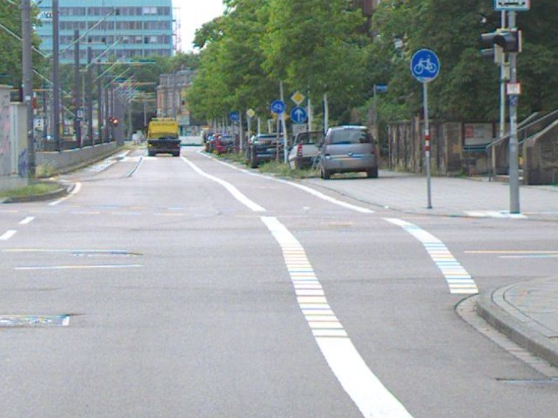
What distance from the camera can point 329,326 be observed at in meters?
22.6

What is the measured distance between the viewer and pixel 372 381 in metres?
17.9

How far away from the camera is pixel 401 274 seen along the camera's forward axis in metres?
28.9

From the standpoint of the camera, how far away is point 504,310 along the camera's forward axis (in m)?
23.7

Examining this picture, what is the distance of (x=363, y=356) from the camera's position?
20.0 m

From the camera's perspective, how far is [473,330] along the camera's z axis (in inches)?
879

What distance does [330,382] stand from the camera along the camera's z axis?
17.7m
